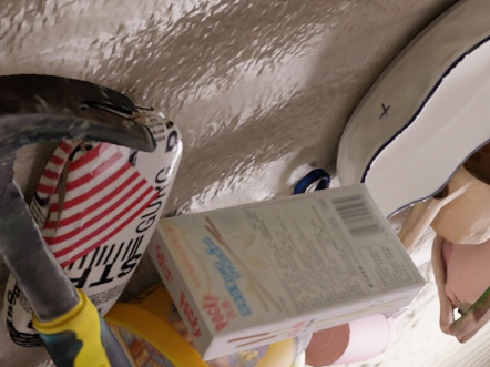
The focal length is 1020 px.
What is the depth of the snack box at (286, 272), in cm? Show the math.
Endpoints: (166, 291), (397, 233)
Actual span ~ 14.4 cm
Span in the image = sqrt((397 - 166)**2 + (291 - 233)**2) = 238 px
Depth = focal length * actual span / span in the image = 1020 * 14.4 / 238 = 61.7 cm
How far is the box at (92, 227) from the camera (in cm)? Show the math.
Endpoints: (139, 108), (34, 346)
Actual span ~ 12.7 cm
Span in the image = sqrt((139 - 34)**2 + (346 - 108)**2) = 260 px
Depth = focal length * actual span / span in the image = 1020 * 12.7 / 260 = 49.8 cm
